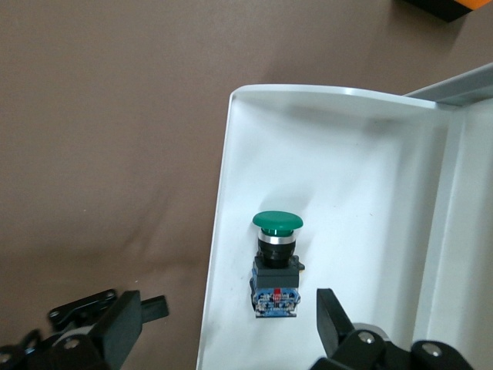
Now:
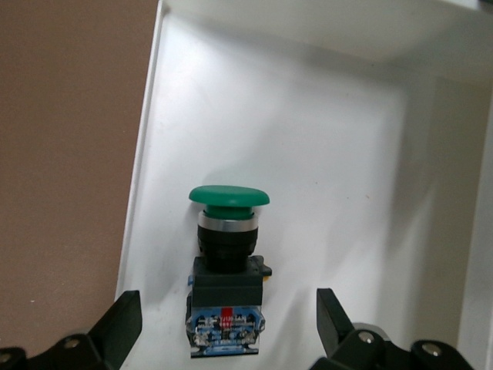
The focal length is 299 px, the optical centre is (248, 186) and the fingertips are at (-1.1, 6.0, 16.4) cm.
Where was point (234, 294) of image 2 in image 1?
[281, 281]
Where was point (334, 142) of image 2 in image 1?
[348, 178]
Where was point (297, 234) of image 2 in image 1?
[322, 241]
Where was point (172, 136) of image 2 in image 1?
[240, 179]
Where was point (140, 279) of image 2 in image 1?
[220, 270]
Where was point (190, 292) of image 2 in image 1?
[253, 279]
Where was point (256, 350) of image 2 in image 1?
[294, 314]
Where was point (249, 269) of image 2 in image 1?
[290, 265]
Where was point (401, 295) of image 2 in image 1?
[397, 282]
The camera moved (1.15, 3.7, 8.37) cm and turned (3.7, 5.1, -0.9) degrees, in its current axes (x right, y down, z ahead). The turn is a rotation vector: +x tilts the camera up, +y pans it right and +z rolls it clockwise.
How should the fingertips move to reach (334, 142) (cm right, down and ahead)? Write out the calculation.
In image 1: (348, 178)
Lens distortion: small
Without the rotation = (348, 178) rotated by (-3.7, -5.1, 0.9) degrees = (319, 199)
Shift in y = 199 - 142 = 57 px
Pixels from centre = 199 - 186 = 13 px
Depth = (focal length × move down - pixels from centre × move ahead) / shift = (299 × 3.7 - 13 × 8.37) / 57 = (1106.3 - 108.81) / 57 = 997.49 / 57 = 17.5 cm
Right of the camera = (x - centre x) × depth / focal length = (334 - 248) × 17.5 / 299 = 5.0 cm
Down from the camera = (y - centre y) × depth / focal length = (142 - 186) × 17.5 / 299 = -2.6 cm
Offset = (right, down, depth) - fingertips = (5.0, -2.6, 17.5) - (-1.1, 6.0, 16.4) = (6.1, -8.6, 1.1) cm
Would the fingertips close on that exact spot? no
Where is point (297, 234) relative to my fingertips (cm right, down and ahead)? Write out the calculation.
In image 1: (322, 241)
Lens distortion: small
Without the rotation = (322, 241) rotated by (-3.7, -5.1, 0.9) degrees = (294, 261)
Shift in y = 261 - 234 = 27 px
Pixels from centre = 261 - 186 = 75 px
Depth = (focal length × move down - pixels from centre × move ahead) / shift = (299 × 3.7 - 75 × 8.37) / 27 = (1106.3 - 627.75) / 27 = 478.55 / 27 = 17.7 cm
Right of the camera = (x - centre x) × depth / focal length = (297 - 248) × 17.7 / 299 = 2.9 cm
Down from the camera = (y - centre y) × depth / focal length = (234 - 186) × 17.7 / 299 = 2.8 cm
Offset = (right, down, depth) - fingertips = (2.9, 2.8, 17.7) - (-1.1, 6.0, 16.4) = (4.0, -3.2, 1.3) cm
Would the fingertips close on that exact spot? no
